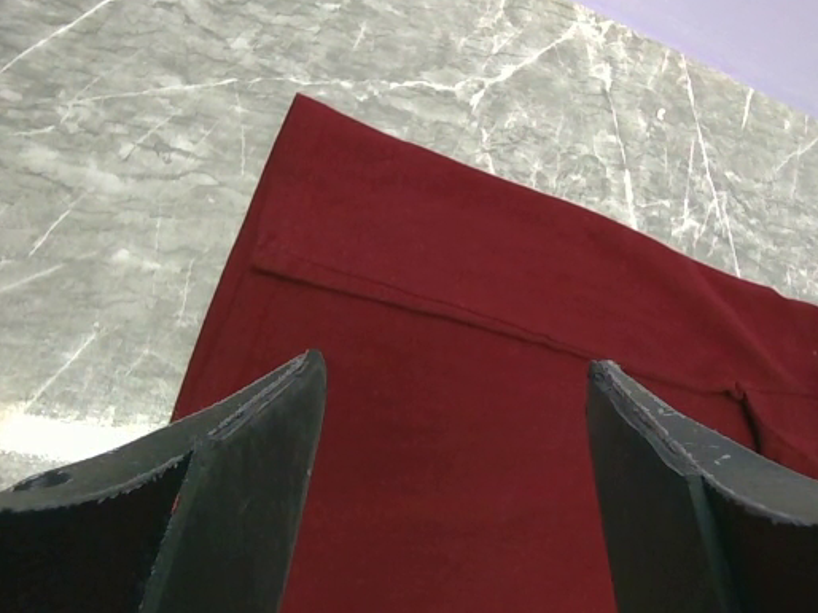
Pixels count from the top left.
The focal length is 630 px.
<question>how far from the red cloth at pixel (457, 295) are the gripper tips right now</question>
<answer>Around 252 millimetres.</answer>
